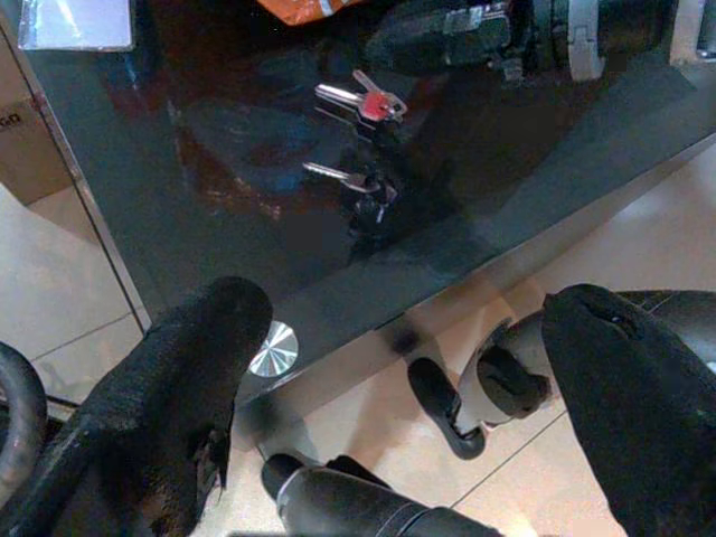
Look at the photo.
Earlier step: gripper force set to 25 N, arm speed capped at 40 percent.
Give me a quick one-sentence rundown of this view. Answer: Two black gripper fingers reach over a dark glossy tabletop with keys on it, and a light tiled floor shows below.
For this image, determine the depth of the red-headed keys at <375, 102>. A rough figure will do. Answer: around 282 millimetres
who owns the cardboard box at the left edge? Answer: Can't tell from the photo.
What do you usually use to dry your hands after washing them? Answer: A towel
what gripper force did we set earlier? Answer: 25 N
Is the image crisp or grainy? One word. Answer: Grainy
